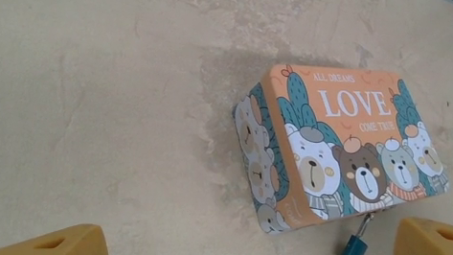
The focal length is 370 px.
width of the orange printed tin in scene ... 0.128 m
